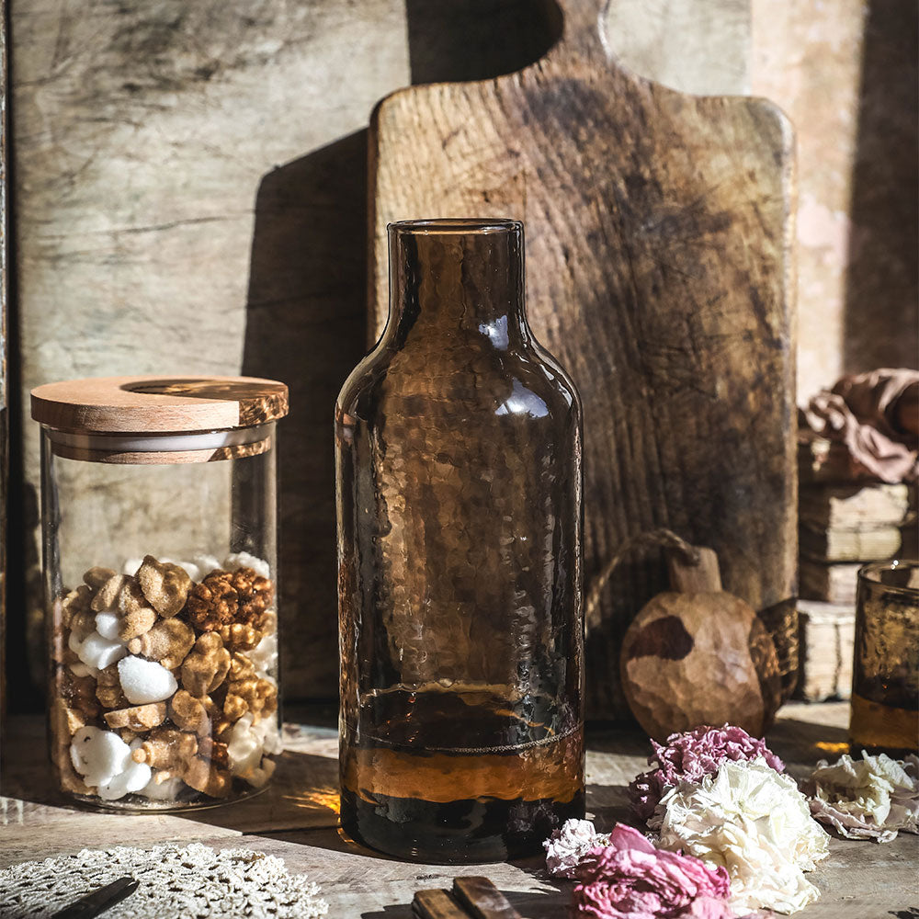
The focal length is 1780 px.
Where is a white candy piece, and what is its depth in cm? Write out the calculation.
Location: (253, 749)
Edges: (250, 784), (251, 713)
Size in the image = √((251 - 250)² + (784 - 713)²) = 71 px
True size ≈ 3.0 cm
Depth = focal length × true size / size in the image = 1780 × 3.0 / 71 = 75.2 cm
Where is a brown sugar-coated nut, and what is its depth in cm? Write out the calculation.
Location: (248, 691)
Edges: (233, 654), (258, 719)
Size in the image = √((258 - 233)² + (719 - 654)²) = 70 px
True size ≈ 2.8 cm
Depth = focal length × true size / size in the image = 1780 × 2.8 / 70 = 71.2 cm
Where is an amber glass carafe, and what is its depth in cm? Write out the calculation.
Location: (459, 560)
Edges: (455, 220), (459, 858)
Size in the image = √((459 - 455)² + (858 - 220)²) = 638 px
True size ≈ 25.1 cm
Depth = focal length × true size / size in the image = 1780 × 25.1 / 638 = 70.0 cm
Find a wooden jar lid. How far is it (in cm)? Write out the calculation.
Location: (159, 404)
Edges: (32, 406), (286, 401)
Size in the image = √((286 - 32)² + (406 - 401)²) = 254 px
True size ≈ 10.2 cm
Depth = focal length × true size / size in the image = 1780 × 10.2 / 254 = 71.5 cm
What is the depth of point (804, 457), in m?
0.846
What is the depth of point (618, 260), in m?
0.815
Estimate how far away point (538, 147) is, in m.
0.807
